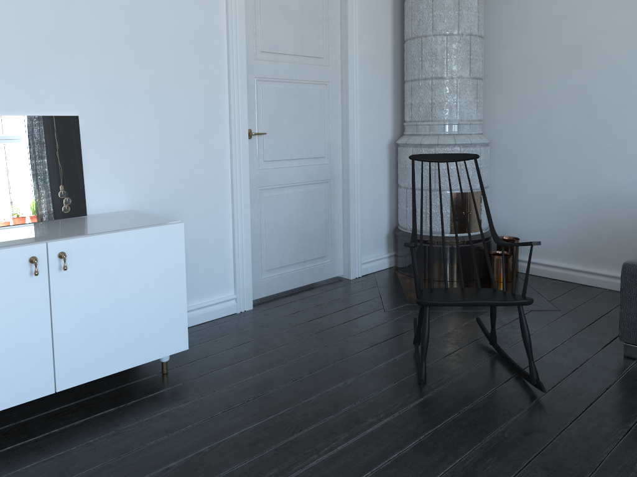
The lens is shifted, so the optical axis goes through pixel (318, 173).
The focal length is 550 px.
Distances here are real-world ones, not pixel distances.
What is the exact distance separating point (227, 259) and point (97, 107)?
1209 mm

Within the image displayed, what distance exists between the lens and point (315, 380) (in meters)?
2.53

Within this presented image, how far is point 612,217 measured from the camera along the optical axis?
3790mm

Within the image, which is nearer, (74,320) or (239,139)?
(74,320)

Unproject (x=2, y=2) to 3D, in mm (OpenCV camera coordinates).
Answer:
(-1436, -778, 2487)

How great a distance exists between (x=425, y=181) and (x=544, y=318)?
1.27 m

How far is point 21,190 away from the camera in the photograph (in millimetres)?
2545

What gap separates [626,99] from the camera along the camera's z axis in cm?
367

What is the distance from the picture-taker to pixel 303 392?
242 centimetres

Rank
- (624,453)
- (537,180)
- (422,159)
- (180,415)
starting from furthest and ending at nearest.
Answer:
(537,180) → (422,159) → (180,415) → (624,453)

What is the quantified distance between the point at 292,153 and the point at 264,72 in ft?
1.94

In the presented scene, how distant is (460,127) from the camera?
4.05m

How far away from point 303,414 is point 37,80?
1.95 meters

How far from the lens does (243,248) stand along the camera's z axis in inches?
136

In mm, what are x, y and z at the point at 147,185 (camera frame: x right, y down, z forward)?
(-941, 67, 3018)

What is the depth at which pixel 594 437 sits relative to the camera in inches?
80.0

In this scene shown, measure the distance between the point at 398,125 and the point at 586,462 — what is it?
2979 mm

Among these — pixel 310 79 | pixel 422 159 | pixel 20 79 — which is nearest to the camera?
pixel 20 79

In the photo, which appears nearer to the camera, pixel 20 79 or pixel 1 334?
pixel 1 334

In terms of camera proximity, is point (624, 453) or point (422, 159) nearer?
point (624, 453)

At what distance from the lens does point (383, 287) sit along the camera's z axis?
156 inches

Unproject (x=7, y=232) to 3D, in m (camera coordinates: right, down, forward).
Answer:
(-3.79, 0.72, 6.68)

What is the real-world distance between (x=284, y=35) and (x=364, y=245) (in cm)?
172
